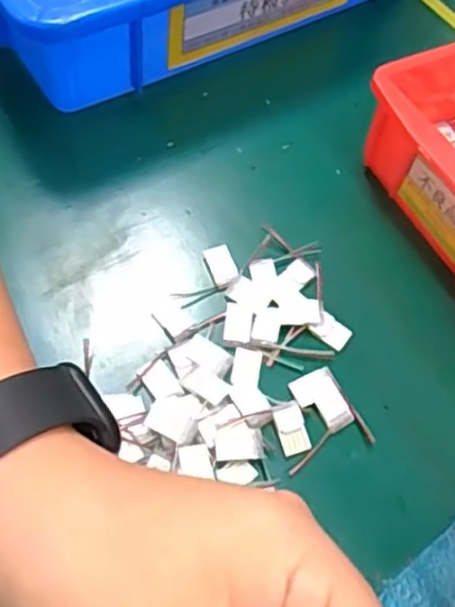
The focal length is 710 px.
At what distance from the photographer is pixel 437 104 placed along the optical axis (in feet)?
1.236

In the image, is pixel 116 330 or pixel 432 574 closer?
pixel 432 574

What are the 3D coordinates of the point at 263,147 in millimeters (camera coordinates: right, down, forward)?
(20, -85, 375)

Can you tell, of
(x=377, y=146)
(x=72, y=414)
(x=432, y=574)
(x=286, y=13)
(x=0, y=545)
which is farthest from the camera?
(x=286, y=13)

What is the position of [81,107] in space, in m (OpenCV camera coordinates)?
(-0.078, -0.105, 0.370)

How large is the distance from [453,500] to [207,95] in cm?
24.2

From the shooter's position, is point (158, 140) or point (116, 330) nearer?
point (116, 330)

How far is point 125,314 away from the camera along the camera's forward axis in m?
0.320

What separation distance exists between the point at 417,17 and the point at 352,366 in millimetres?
264

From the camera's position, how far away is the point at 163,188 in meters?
0.354

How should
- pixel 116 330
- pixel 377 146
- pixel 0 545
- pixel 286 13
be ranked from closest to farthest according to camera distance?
1. pixel 0 545
2. pixel 116 330
3. pixel 377 146
4. pixel 286 13

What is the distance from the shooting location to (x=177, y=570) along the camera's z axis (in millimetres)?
190

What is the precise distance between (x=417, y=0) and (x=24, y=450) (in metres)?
0.390

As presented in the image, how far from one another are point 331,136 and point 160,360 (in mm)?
166

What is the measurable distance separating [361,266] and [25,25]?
193 millimetres

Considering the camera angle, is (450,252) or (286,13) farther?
(286,13)

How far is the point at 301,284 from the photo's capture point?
33.4cm

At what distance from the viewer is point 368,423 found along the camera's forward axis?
1.007ft

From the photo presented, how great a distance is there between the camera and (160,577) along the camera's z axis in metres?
0.188

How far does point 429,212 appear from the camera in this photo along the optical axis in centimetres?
34.2

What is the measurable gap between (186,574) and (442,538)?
0.402 ft

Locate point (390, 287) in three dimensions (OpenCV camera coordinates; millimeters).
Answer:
(80, -9, 346)

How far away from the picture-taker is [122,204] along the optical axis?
348mm
